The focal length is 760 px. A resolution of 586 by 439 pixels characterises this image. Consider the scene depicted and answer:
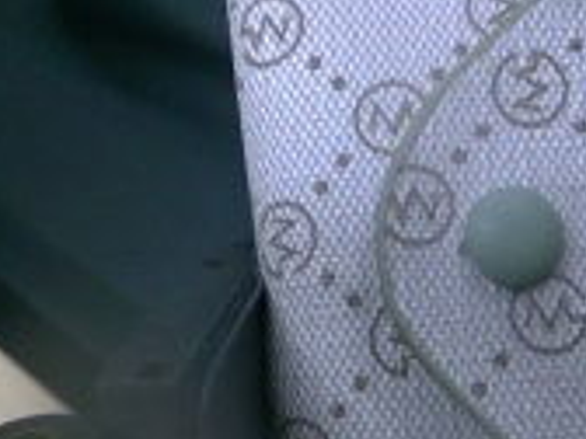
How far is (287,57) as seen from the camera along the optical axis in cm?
8.2

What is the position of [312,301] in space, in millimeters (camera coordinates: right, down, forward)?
(2, 9, 80)

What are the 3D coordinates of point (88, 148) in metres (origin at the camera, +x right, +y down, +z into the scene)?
(-0.058, -0.021, 0.239)

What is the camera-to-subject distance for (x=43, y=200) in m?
0.245

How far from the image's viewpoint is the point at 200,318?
80 millimetres

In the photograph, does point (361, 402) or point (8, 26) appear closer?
point (361, 402)

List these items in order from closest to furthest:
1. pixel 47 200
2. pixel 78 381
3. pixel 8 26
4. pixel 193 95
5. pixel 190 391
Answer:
1. pixel 190 391
2. pixel 78 381
3. pixel 193 95
4. pixel 47 200
5. pixel 8 26

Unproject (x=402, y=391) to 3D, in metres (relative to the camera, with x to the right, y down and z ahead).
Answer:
(0.011, 0.018, 0.077)

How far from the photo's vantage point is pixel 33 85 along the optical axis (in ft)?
0.846

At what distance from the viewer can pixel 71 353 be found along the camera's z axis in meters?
0.212

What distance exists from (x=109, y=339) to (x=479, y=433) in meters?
0.158

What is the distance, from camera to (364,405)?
0.078 m

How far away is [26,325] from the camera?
0.218 metres

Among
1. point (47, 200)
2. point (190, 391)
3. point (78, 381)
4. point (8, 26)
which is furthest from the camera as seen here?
point (8, 26)

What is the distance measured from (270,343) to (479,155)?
31 millimetres

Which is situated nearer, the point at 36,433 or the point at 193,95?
the point at 36,433

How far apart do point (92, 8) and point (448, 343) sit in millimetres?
205

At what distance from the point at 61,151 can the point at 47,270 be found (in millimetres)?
36

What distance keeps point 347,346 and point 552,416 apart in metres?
0.022

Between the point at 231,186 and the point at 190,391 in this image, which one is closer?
the point at 190,391

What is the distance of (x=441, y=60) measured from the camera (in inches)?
3.05

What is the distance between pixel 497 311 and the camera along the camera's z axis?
0.074 metres
